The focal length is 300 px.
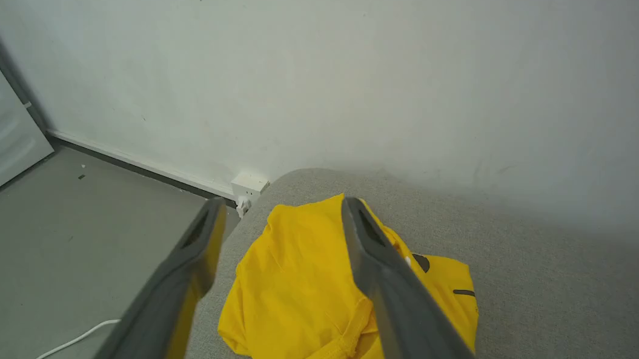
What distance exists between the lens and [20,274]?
721 millimetres

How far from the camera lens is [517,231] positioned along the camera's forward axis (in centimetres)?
40.3

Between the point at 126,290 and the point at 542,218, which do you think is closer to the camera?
the point at 542,218

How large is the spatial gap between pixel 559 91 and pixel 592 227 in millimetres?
253

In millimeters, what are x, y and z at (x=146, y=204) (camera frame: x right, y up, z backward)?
(-545, -80, -900)

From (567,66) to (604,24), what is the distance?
55 mm

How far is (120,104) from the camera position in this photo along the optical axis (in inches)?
31.10

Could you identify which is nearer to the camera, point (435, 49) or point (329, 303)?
point (329, 303)

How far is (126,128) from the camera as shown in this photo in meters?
0.865

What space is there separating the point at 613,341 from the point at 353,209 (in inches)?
14.25

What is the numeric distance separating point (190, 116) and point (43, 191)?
699mm

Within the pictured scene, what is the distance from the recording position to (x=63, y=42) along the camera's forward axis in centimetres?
70.4

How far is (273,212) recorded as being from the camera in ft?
1.235

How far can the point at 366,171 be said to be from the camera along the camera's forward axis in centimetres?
61.5

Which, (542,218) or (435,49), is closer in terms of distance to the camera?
(435,49)

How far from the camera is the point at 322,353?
0.810 ft

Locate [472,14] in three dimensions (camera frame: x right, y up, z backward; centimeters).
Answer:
(19.2, 20.7, -37.4)
